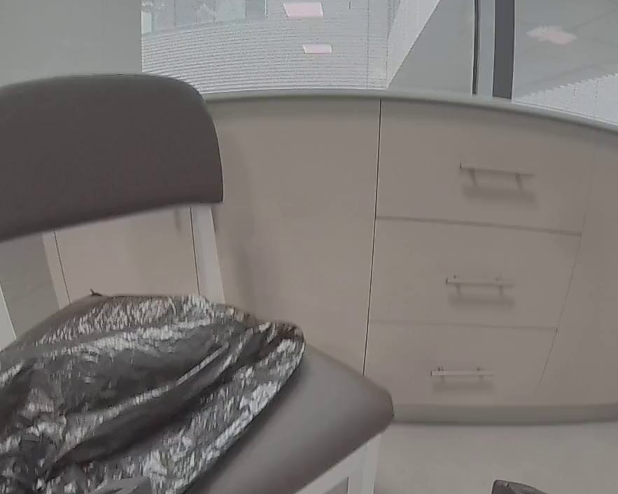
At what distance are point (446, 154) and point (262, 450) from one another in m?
0.595

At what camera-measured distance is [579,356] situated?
72.7 cm

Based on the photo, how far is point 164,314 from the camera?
15.31 inches

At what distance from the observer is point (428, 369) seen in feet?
2.552

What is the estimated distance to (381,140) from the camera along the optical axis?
26.14 inches

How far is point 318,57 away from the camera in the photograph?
1131mm

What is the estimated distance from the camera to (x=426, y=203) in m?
0.684

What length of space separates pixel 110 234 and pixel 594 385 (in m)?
1.256

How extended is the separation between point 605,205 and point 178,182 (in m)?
0.821

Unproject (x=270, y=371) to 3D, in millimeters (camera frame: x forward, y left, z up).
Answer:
(358, 40, -128)

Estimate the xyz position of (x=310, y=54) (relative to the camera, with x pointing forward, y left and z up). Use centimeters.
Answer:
(113.1, -0.4, 62.9)

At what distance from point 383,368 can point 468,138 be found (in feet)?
1.708

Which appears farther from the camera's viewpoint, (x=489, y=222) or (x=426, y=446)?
(x=426, y=446)

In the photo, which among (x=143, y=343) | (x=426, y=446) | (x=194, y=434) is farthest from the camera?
(x=426, y=446)

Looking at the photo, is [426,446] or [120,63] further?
[120,63]

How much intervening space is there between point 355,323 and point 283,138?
16.01 inches

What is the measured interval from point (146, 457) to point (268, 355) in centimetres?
17.3

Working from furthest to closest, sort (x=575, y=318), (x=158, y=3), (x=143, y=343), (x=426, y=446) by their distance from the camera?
(x=158, y=3), (x=426, y=446), (x=575, y=318), (x=143, y=343)

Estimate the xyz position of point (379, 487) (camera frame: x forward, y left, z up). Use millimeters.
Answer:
(684, -159, -529)

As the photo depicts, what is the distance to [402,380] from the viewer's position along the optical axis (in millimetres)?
793

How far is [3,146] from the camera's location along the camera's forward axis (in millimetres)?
342

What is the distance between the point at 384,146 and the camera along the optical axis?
665 mm

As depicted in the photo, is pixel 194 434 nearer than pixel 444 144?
Yes
